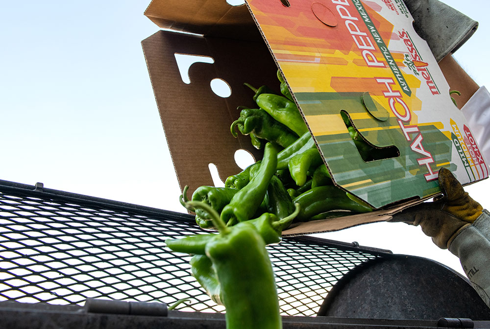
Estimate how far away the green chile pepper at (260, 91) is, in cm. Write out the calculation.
Edge pixels: (243, 84), (273, 93)
Physical size ≈ 10.2 cm
Size in the image = √((273 - 243)² + (93 - 84)²) = 31 px
Focal length ≈ 400 px
Distance from the camera = focal length · physical size / size in the image = 400 · 10.2 / 31 = 131.6 cm
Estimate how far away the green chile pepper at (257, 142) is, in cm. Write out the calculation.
Edge pixels: (249, 135), (264, 144)
Physical size ≈ 5.8 cm
Size in the image = √((264 - 249)² + (144 - 135)²) = 17 px
Distance from the camera = focal length · physical size / size in the image = 400 · 5.8 / 17 = 136.5 cm
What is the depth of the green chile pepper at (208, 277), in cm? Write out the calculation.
Edge pixels: (200, 254), (219, 304)
Physical size ≈ 8.5 cm
Size in the image = √((219 - 200)² + (304 - 254)²) = 53 px
Distance from the camera = focal length · physical size / size in the image = 400 · 8.5 / 53 = 64.2 cm
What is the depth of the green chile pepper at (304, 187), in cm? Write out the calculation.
Edge pixels: (296, 190), (312, 182)
Physical size ≈ 4.8 cm
Size in the image = √((312 - 296)² + (190 - 182)²) = 18 px
Distance from the camera = focal length · physical size / size in the image = 400 · 4.8 / 18 = 106.7 cm
